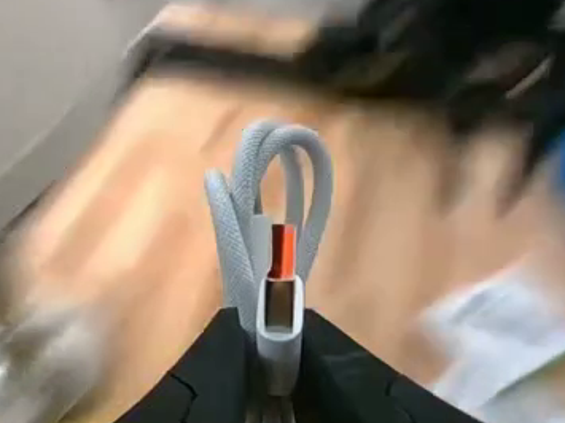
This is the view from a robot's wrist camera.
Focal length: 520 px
### Would pixel [19, 371] be farther from the viewpoint than pixel [307, 372]? Answer yes or no.
Yes.

### What is the distance between the camera and pixel [454, 46]?
Around 270 mm.

### Please determine how far apart pixel [307, 372] and pixel [446, 414] are.
Around 27 mm.

### Give the depth of pixel [147, 204] relative to the camera.
Around 536 mm.

### Estimate how far pixel [446, 318] lies from pixel [454, 46] in the physical scene.
Around 266 mm.

### Hey, which is nearer the camera, pixel [264, 113] or pixel [446, 414]?
Pixel [446, 414].

